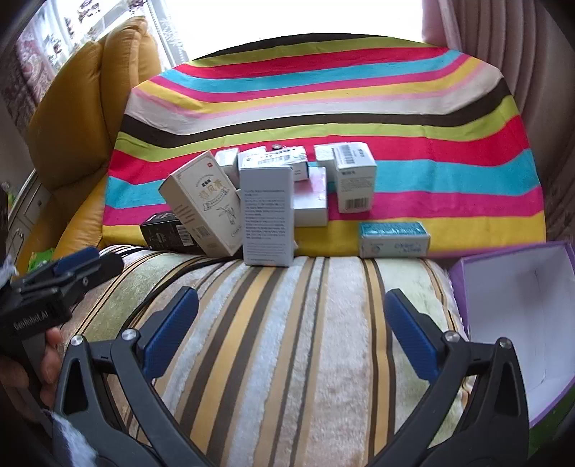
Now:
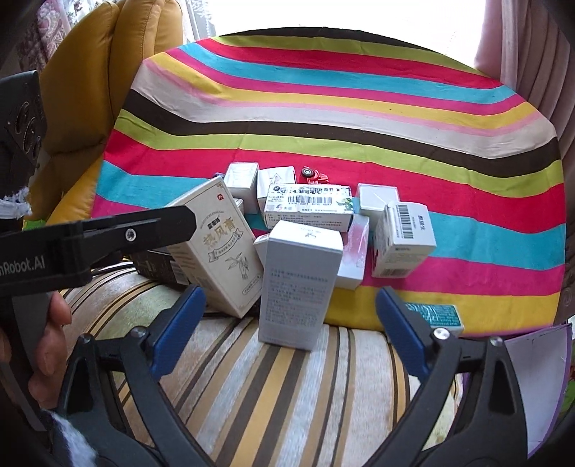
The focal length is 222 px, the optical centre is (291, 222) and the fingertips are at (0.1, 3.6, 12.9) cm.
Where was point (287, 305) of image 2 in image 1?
[260, 219]
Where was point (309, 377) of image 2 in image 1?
[286, 281]
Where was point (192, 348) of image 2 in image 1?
[191, 278]
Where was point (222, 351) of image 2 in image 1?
[214, 275]
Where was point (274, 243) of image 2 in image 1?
[244, 172]
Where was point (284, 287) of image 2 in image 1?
[255, 203]
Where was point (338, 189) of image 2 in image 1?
[294, 149]
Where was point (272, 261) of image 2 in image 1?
[244, 185]
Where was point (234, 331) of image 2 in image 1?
[225, 264]
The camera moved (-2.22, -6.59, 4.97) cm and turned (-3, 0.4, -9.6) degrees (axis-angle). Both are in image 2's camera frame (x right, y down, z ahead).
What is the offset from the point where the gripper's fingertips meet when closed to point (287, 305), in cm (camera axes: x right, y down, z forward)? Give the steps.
Match in image 1: (260, 219)
Lens distortion: small
With the camera's turn undone = (260, 219) rotated by (3, -0.4, 9.6) degrees = (260, 202)
Shift in y = 202 - 305 = -103 px
Pixels from centre = 202 - 222 = -20 px
Depth = (focal length · move down - pixels from centre · move ahead) / shift = (222 · (-6.59) - (-20) · 4.97) / (-103) = (-1462.98 - (-99.4)) / (-103) = -1363.58 / (-103) = 13.2 cm
Right of the camera ≈ -0.3 cm
Down from the camera ≈ 5.2 cm
Offset = (right, down, depth) - fingertips = (-0.3, 5.2, 13.2) - (0.1, 3.6, 12.9) = (-0.4, 1.6, 0.3) cm
Would closing now pinch that exact spot? maybe
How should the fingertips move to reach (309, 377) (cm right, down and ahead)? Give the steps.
Match in image 1: (286, 281)
Lens distortion: too large to triangulate
Estimated depth ≈ 11.5 cm
Right of the camera ≈ 1.1 cm
Down from the camera ≈ 9.8 cm
Offset = (right, down, depth) - fingertips = (1.1, 9.8, 11.5) - (0.1, 3.6, 12.9) = (1.0, 6.2, -1.4) cm
Would closing now pinch that exact spot? no
